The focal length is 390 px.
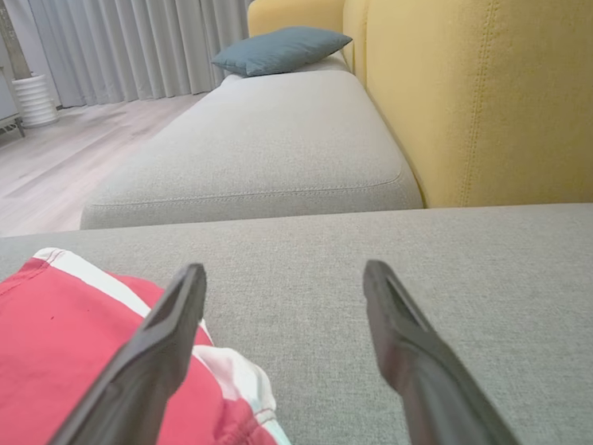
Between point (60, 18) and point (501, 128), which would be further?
point (60, 18)

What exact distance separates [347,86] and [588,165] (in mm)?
821

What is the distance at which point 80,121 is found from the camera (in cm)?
305.4

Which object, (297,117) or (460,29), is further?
(297,117)

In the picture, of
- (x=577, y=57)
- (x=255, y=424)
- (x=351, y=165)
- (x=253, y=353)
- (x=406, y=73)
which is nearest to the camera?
(x=255, y=424)

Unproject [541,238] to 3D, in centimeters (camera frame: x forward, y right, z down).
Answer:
(33.2, 20.4, 1.4)

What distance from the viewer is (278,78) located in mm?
1425

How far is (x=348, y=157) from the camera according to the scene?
0.633 metres

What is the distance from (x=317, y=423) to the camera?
19.0 cm

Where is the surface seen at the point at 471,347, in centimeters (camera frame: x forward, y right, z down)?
(22.6, 10.1, 7.2)

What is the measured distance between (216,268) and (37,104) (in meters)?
3.439

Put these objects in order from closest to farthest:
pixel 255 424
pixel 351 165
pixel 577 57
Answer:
pixel 255 424, pixel 577 57, pixel 351 165

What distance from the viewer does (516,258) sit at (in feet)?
1.002

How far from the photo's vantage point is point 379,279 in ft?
0.321

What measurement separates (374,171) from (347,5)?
1.874 meters

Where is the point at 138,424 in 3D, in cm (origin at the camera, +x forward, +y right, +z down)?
(6.6, -2.8, 3.6)

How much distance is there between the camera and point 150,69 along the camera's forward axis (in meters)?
3.585

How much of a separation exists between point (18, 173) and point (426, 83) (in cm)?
214.6

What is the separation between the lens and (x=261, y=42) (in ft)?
5.596

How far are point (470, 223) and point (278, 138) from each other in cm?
42.1

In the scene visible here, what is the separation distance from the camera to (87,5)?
3369 mm

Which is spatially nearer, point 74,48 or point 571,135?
point 571,135

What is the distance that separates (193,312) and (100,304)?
0.191 m
